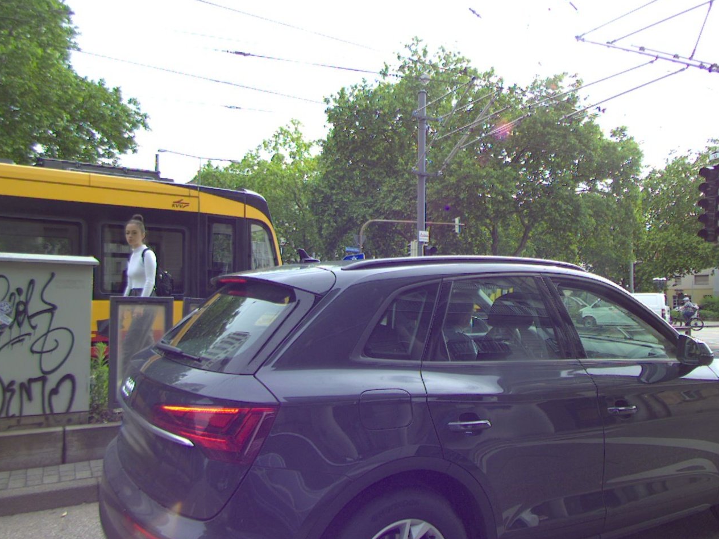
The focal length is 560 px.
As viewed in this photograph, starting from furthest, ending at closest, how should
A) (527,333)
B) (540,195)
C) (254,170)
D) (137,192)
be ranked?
(254,170), (540,195), (137,192), (527,333)

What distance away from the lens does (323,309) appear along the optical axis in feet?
7.20

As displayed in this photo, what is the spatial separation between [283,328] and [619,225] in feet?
151

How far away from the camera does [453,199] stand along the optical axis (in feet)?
130

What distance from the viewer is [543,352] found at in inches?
109

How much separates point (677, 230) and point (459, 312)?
8184cm

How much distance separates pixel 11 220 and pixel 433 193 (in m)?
28.7

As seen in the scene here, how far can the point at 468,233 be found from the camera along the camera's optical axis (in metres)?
54.8

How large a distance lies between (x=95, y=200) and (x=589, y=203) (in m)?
37.2

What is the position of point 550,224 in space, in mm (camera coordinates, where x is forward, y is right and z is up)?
(42855, 14705, 3353)

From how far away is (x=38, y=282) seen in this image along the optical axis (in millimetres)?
4176

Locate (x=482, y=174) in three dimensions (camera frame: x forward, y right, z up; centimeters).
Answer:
(3575, 789, 582)

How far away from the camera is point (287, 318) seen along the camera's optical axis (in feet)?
7.11

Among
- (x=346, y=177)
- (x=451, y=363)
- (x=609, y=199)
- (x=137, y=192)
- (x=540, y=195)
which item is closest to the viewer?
(x=451, y=363)

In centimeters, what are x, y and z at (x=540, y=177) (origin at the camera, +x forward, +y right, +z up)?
(3697, 1203, 583)

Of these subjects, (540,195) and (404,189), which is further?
(404,189)

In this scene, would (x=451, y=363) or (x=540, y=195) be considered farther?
(x=540, y=195)

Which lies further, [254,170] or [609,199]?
[254,170]

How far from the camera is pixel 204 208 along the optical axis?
1063 cm

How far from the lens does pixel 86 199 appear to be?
9657 mm

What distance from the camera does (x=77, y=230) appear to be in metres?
9.47

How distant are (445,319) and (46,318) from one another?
296 cm

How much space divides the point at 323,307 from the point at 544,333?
47.5 inches
